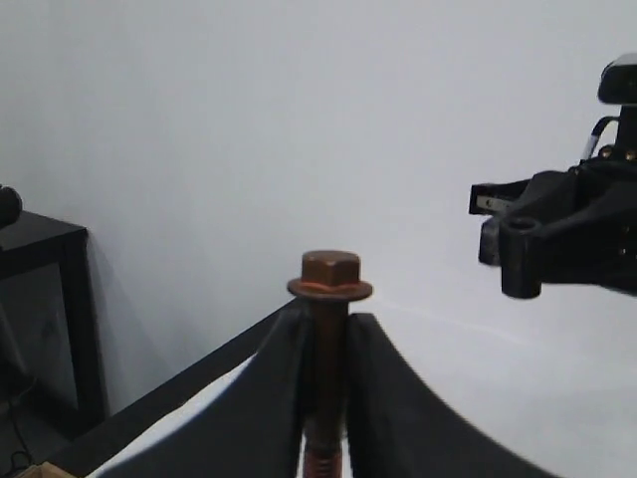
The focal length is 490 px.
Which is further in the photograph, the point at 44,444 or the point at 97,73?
the point at 44,444

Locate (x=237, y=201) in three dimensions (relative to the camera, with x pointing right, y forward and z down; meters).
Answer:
(-0.163, 0.978, -0.032)

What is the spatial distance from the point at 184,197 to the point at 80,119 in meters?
0.349

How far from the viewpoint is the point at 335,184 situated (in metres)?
0.852

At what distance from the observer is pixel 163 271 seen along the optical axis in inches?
45.32

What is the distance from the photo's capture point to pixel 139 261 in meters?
1.188

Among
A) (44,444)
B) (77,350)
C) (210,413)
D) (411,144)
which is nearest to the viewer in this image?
(210,413)

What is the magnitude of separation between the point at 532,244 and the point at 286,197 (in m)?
0.716

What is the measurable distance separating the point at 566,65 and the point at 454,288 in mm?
361

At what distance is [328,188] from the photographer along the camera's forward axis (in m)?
0.862

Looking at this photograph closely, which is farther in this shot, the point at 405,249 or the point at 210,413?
the point at 405,249

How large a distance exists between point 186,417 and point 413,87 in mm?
556

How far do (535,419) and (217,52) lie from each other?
0.769 m

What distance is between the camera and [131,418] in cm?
64.1

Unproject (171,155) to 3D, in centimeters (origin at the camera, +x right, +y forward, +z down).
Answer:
(-31.0, 103.6, -13.0)

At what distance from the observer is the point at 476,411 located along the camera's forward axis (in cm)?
62.3

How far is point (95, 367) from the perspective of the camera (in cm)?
140.0

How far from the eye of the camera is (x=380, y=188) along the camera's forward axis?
81.1 cm

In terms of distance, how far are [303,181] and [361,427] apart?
80.4 centimetres

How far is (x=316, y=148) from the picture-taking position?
2.794ft

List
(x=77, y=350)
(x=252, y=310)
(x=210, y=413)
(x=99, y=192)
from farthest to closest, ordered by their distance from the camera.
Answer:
(x=77, y=350), (x=99, y=192), (x=252, y=310), (x=210, y=413)

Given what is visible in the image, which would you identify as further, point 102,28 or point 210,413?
point 102,28

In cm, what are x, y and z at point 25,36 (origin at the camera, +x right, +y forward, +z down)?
(-70.5, 118.9, -43.5)
